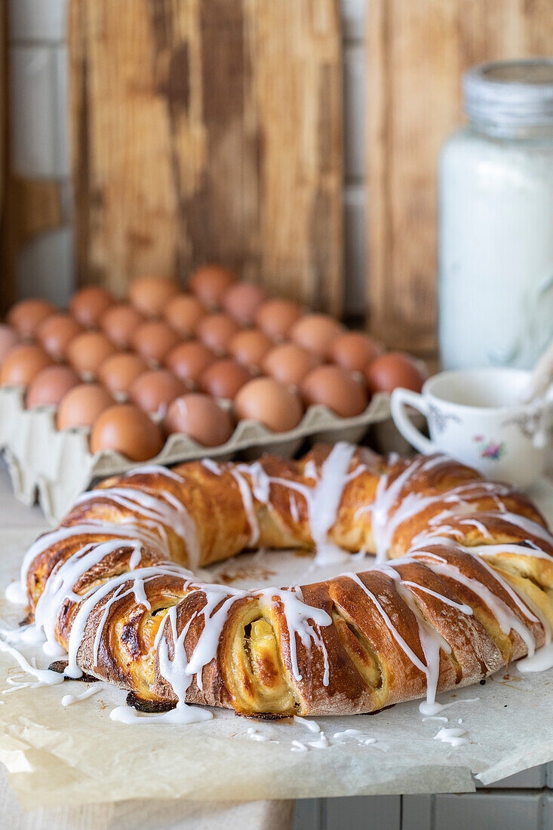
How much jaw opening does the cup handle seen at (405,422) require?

22 millimeters

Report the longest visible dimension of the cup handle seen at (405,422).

44 millimeters

